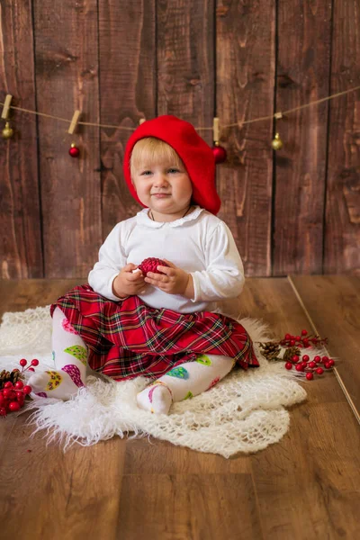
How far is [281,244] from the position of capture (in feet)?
7.21

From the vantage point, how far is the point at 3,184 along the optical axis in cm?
213

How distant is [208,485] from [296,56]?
56.5 inches

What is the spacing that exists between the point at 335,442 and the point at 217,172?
1138mm

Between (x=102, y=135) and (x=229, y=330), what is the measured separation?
3.06ft

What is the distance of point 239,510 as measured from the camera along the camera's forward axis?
0.99 metres

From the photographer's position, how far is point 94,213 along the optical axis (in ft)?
7.11

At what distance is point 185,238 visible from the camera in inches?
57.4

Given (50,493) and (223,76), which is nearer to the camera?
(50,493)

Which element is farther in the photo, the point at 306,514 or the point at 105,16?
the point at 105,16

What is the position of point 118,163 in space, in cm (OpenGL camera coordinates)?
(-19, 33, -212)

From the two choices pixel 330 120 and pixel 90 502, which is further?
pixel 330 120

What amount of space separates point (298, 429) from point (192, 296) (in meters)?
0.35

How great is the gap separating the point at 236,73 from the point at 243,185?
0.34m

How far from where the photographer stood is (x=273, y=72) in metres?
2.06

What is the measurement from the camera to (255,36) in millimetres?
2039

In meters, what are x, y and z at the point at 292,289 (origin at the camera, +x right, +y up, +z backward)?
(0.35, -0.06, -2.10)

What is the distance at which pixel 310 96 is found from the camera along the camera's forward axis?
2086mm

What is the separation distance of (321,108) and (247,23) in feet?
1.11

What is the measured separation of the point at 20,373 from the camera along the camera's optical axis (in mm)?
1405

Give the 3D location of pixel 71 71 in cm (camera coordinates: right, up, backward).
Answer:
(-33, 60, -206)
